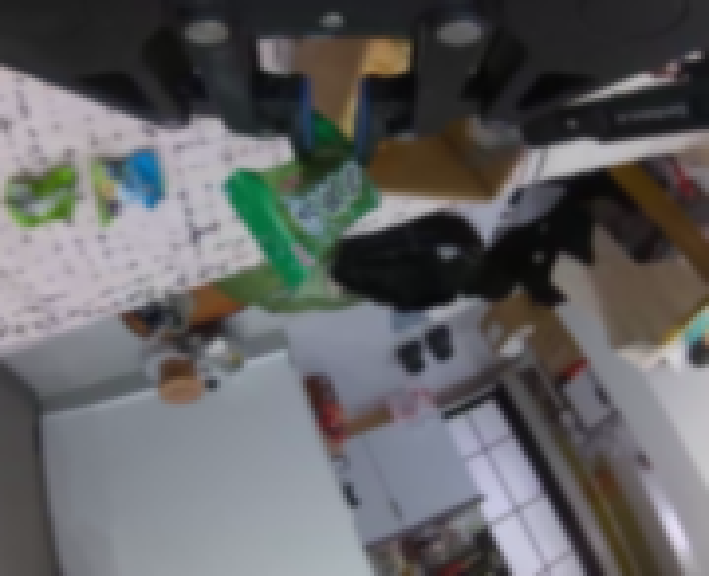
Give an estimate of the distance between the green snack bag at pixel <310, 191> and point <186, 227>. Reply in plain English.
The estimated distance from point <186, 227> to the green snack bag at pixel <310, 191> is 25.3 centimeters.
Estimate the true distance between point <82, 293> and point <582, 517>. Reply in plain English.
Taking depth into account, point <82, 293> and point <582, 517> are 331.6 centimeters apart.
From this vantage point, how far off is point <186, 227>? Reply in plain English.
The camera's distance to point <186, 227> comes out to 34.2 centimeters.
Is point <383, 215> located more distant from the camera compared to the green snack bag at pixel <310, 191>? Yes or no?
yes
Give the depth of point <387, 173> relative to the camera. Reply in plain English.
Point <387, 173> has a depth from the camera of 29.0 centimeters.
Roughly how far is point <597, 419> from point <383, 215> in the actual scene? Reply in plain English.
A string stretched from point <597, 419> to point <383, 215> would measure 265.3 centimeters.
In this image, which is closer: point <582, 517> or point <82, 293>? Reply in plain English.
Of point <582, 517> and point <82, 293>, the lower depth value goes to point <82, 293>.
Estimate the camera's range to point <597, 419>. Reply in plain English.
The image puts point <597, 419> at a depth of 236.9 centimeters.
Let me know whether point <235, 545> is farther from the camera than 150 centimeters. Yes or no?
no
